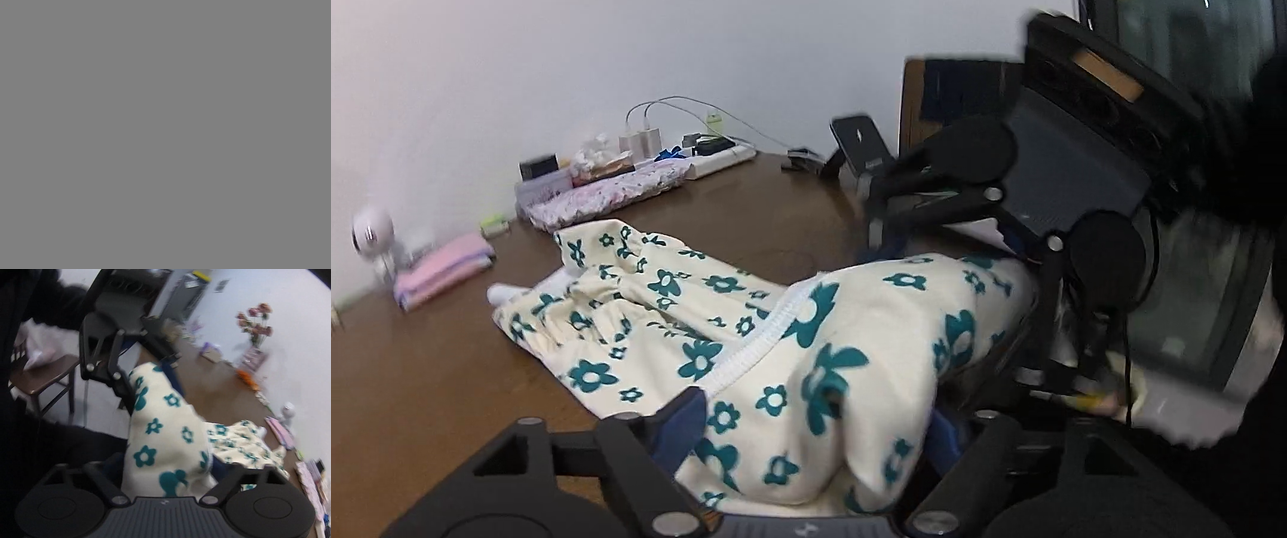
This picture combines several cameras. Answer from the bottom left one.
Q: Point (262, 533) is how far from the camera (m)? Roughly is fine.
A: 0.03 metres
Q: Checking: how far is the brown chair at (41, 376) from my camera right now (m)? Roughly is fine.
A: 0.53 metres
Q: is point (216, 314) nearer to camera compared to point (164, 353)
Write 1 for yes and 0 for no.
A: 0
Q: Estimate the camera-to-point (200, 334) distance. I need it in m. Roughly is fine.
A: 1.73 metres
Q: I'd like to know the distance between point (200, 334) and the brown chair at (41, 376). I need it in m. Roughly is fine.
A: 1.81 metres
